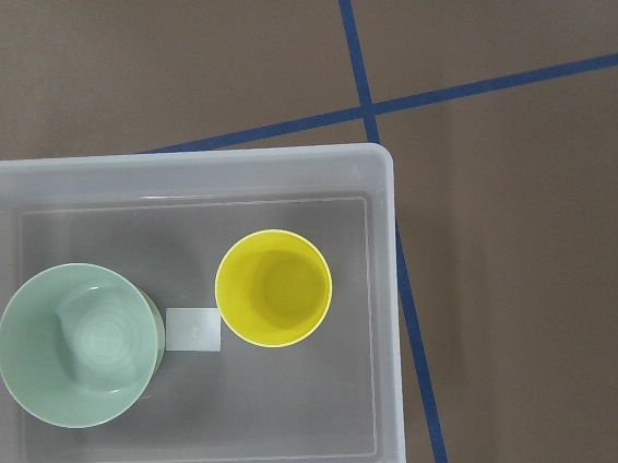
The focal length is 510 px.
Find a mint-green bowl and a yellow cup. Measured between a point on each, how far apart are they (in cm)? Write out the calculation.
Mint-green bowl: at (81, 332), depth: about 41.0 cm
Yellow cup: at (273, 277), depth: about 40.7 cm
Offset across the image: about 16.2 cm
Depth offset = 41.0 - 40.7 = 0.3 cm
Distance = sqrt(offset across the image^2 + depth offset^2) = sqrt(16.2^2 + 0.3^2) = 16.2 cm
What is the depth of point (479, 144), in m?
0.41
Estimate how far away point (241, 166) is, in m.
0.34
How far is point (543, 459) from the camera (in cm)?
40.0
